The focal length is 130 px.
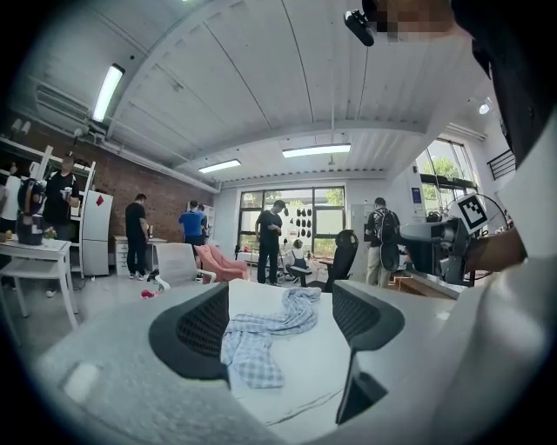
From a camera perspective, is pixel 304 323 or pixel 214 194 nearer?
pixel 304 323

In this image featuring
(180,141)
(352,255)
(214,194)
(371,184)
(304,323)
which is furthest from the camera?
(214,194)

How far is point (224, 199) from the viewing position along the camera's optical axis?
4609 mm

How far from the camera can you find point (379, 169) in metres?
3.025

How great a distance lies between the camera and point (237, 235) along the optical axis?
4.465 meters

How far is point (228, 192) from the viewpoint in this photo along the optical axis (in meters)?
4.604

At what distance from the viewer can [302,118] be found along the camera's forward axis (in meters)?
1.804

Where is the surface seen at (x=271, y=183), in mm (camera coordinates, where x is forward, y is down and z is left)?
(4247, -1121, 291)

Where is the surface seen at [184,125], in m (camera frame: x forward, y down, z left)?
(1.766, -1.676, 1.754)

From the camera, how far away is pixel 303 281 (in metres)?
1.185

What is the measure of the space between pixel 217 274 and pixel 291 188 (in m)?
3.371

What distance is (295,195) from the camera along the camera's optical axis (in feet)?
13.539

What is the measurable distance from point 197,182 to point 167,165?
1.059 metres

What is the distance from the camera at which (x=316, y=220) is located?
3.843 metres

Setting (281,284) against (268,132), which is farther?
(281,284)

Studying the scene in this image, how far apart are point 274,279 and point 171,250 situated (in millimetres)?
1960

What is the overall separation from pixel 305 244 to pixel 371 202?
88.44 inches
